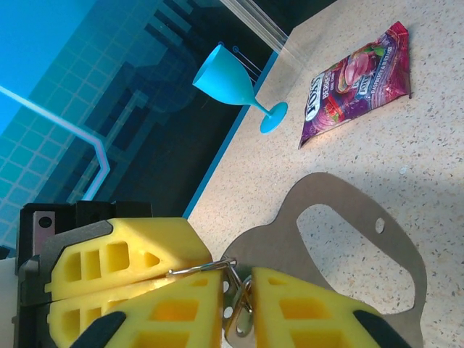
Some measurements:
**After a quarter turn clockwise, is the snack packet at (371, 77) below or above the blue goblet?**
below

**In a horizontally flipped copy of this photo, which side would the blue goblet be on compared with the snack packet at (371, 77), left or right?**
right

